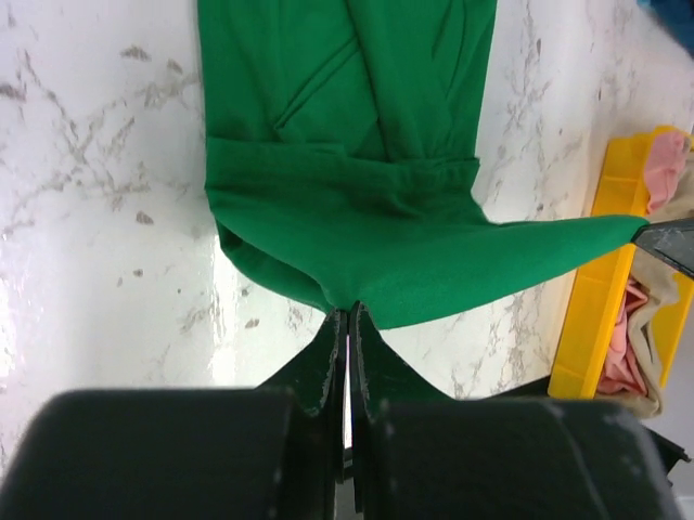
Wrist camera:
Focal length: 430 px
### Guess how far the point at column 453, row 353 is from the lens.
44.7 centimeters

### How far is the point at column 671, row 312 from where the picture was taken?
63.3 centimeters

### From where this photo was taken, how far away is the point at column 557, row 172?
47.0 centimeters

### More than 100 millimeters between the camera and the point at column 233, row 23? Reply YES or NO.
YES

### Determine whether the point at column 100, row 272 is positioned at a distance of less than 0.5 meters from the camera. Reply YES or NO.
YES

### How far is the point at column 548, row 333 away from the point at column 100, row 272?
50.4 centimeters

